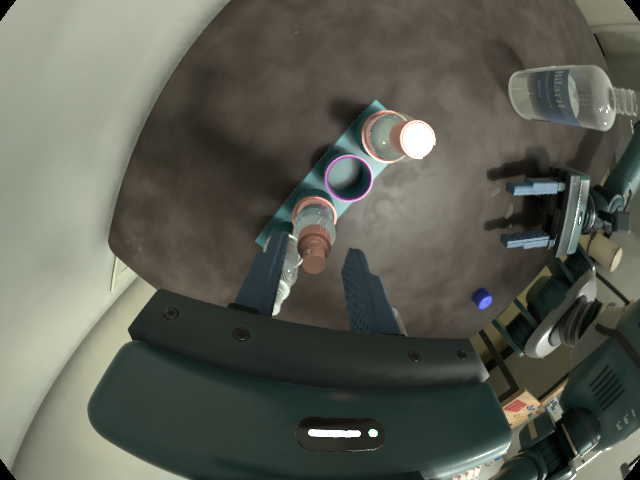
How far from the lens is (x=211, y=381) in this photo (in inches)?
1.56

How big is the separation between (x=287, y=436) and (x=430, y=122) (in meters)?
0.261

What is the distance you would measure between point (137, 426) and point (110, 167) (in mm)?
300

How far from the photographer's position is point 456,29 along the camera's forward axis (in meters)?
0.149

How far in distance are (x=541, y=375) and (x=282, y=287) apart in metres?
2.556

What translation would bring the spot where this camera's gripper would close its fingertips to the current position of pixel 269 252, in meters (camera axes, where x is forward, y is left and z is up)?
(-0.034, 0.024, 0.003)

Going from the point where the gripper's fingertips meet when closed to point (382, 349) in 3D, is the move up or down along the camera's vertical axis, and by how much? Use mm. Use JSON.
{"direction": "down", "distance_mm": 23}

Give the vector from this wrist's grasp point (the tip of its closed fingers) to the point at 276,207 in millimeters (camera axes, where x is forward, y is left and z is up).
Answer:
(89, 43, 43)

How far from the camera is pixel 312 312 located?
0.306 m

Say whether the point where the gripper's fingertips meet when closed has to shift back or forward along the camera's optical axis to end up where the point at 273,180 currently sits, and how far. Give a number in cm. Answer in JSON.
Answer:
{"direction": "forward", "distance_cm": 7.6}

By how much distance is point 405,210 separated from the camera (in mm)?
244

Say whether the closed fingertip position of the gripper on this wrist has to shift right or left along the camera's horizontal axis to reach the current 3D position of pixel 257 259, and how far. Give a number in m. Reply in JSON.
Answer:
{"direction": "left", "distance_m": 0.028}

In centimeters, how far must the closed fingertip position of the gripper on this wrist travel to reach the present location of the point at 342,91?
15.6

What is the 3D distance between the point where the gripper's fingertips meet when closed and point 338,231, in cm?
10.6

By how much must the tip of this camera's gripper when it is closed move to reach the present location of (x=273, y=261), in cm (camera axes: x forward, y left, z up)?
(-4.1, 2.0, -0.2)

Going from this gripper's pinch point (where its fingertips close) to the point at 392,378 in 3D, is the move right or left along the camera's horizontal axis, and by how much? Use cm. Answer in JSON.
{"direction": "right", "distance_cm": 2.2}

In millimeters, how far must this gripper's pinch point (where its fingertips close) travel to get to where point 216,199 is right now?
148

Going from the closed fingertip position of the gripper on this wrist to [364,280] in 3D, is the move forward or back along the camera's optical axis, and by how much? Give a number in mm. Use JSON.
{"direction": "back", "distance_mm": 35}

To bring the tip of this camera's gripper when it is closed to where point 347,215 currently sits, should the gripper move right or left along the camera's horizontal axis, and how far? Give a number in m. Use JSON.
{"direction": "right", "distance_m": 0.032}

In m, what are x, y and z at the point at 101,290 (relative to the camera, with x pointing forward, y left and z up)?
(0.319, 0.444, -0.103)
